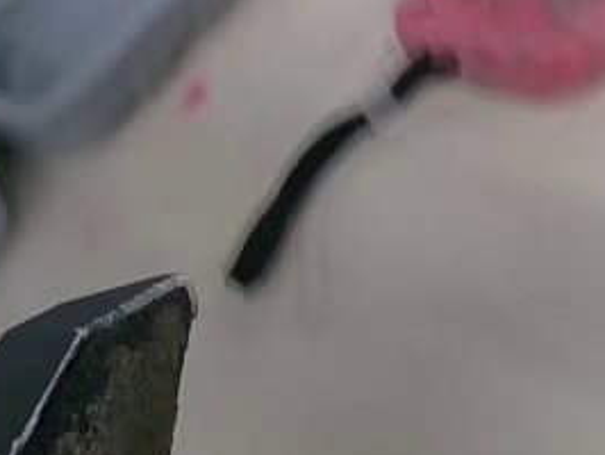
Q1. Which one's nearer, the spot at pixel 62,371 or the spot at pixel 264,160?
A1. The spot at pixel 62,371

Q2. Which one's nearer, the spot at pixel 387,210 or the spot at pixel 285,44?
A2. The spot at pixel 387,210

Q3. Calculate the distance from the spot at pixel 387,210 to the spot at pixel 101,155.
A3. About 70 mm

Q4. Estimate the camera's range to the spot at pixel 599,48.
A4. About 206 mm

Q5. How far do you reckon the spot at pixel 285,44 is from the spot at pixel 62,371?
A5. About 171 mm

